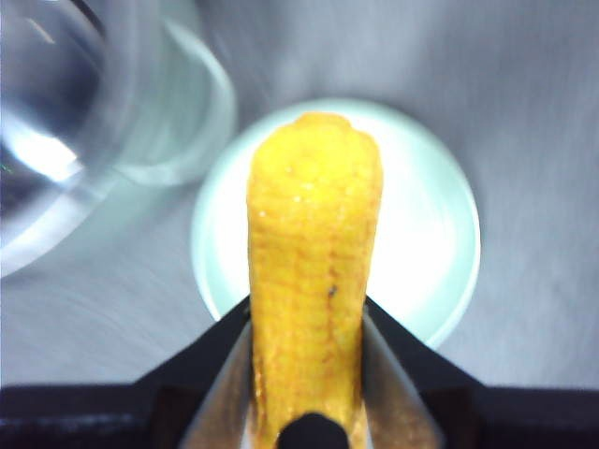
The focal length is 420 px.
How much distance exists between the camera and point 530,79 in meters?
0.307

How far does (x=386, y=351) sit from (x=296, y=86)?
0.243 meters

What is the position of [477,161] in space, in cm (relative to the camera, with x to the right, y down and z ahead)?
(12.6, -4.6, 31.3)

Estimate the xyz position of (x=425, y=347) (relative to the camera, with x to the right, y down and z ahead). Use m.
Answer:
(0.027, 0.028, 0.096)

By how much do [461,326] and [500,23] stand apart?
0.741 feet

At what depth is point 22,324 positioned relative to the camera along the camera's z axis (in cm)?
31.8

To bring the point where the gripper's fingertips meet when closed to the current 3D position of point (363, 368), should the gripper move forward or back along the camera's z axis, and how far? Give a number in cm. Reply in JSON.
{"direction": "back", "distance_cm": 2.0}

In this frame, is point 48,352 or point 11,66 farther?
point 48,352

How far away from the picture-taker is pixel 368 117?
0.296m

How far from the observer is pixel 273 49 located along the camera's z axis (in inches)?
11.73

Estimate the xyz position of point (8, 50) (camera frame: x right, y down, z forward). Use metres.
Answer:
(-0.198, -0.115, 0.279)

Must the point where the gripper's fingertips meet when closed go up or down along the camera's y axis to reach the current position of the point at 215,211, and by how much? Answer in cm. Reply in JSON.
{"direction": "up", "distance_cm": 3.4}

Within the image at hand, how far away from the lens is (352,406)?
4.22 inches

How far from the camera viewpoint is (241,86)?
30.0 centimetres

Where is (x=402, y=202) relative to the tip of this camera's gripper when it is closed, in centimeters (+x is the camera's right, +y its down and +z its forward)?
(7.1, -4.1, 17.7)

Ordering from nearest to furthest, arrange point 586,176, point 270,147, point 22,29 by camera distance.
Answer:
point 270,147
point 22,29
point 586,176

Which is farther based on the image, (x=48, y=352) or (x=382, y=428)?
(x=48, y=352)

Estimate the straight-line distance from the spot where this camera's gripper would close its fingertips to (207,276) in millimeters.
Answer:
177

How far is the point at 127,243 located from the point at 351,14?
23.1 centimetres

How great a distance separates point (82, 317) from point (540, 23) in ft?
1.307

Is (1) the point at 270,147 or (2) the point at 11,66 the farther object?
(2) the point at 11,66

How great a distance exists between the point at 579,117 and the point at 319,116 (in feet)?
0.957

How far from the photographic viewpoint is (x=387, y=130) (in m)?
0.298

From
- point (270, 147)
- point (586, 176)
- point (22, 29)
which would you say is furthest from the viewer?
point (586, 176)

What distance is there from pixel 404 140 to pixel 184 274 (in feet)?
0.618

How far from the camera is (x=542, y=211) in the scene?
12.59 inches

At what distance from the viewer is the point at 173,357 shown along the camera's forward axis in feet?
0.296
